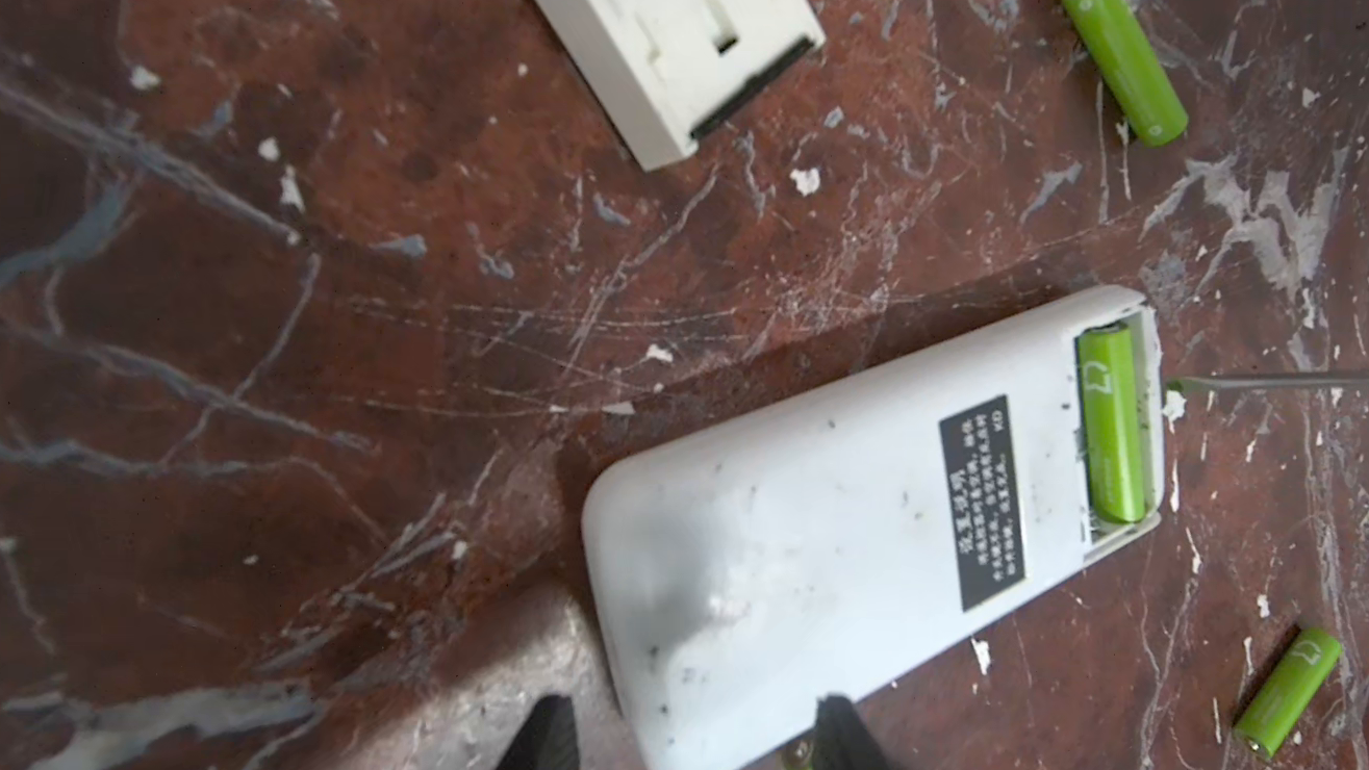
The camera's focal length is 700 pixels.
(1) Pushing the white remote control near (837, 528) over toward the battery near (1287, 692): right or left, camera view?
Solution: right
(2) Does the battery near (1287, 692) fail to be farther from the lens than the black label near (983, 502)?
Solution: no
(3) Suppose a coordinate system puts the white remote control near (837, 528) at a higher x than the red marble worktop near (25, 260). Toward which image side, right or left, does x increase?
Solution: right
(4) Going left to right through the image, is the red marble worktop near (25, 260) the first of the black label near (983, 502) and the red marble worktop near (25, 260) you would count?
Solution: yes
